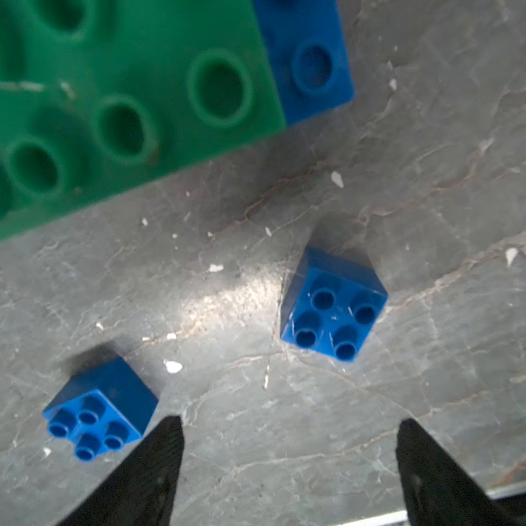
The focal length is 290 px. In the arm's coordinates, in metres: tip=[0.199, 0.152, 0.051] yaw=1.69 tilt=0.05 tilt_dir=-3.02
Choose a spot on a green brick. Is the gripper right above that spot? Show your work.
Green brick: at (85, 104)
Going straight down, the gripper lands at: (296, 337)
Offset right in the image ~ -0.035 m
Offset up in the image ~ 0.087 m
Image right, in the arm's axes = (cos(yaw), sin(yaw)) = (cos(1.69), sin(1.69)) = (-0.119, 0.993)
Image up, in the arm's axes = (-sin(yaw), cos(yaw)) = (-0.993, -0.119)
Move = offset right * image right + offset up * image up = -0.035 * (-0.119, 0.993) + 0.087 * (-0.993, -0.119) = (-0.082, -0.045) m
New position = tip + move = (0.199, 0.152) + (-0.082, -0.045) = (0.117, 0.107) m
Distance to move = sqrt((-0.082)**2 + (-0.045)**2) = 0.094 m
Lined up (within 0.02 m)? 0.094 >= 0.02, so no
